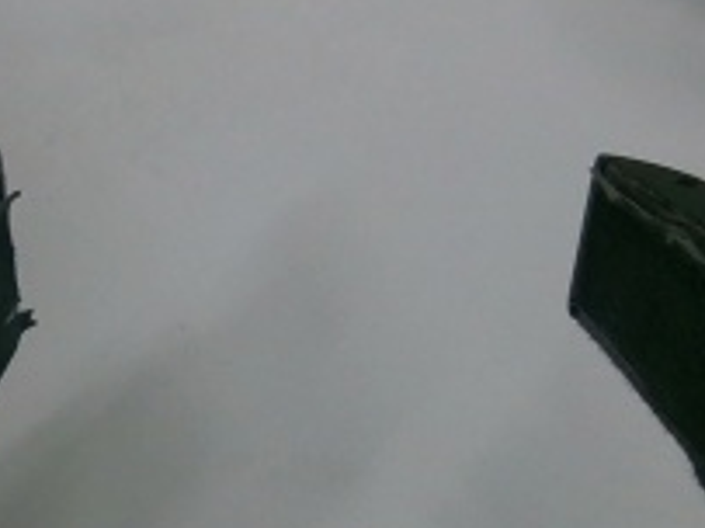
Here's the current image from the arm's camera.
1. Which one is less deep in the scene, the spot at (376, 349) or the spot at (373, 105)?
the spot at (376, 349)
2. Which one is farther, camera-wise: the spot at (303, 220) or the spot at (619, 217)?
the spot at (303, 220)
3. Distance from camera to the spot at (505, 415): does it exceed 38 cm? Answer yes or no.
no
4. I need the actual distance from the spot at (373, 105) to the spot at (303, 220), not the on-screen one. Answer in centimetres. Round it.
4 cm
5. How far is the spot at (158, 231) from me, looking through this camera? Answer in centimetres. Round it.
16 cm
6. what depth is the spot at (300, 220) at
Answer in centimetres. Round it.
17 cm
